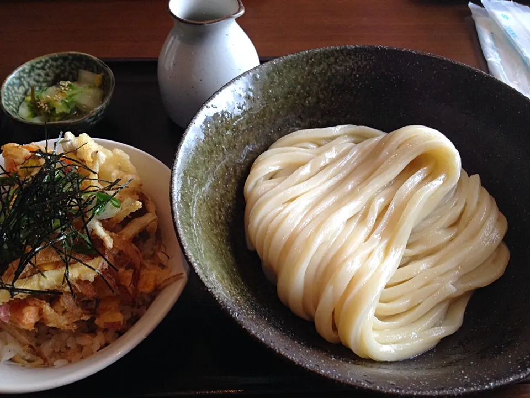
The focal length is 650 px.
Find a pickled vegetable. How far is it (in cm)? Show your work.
Position in the image: (63, 99)
Opposite edges: (18, 113), (100, 87)
Size in pixels = √((100 − 18)² + (113 − 87)²) = 86 px
Real size ≈ 6.2 cm
Distance from the camera = focal length × real size / size in pixels = 650 × 6.2 / 86 = 46.9 cm
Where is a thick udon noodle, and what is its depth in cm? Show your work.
Position in the image: (375, 234)
Opposite edges: (251, 174), (485, 284)
Size in pixels = √((485 − 251)² + (284 − 174)²) = 259 px
Real size ≈ 15.2 cm
Distance from the camera = focal length × real size / size in pixels = 650 × 15.2 / 259 = 38.1 cm
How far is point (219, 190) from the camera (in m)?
0.406
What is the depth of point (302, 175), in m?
0.404
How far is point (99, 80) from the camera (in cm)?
48.0
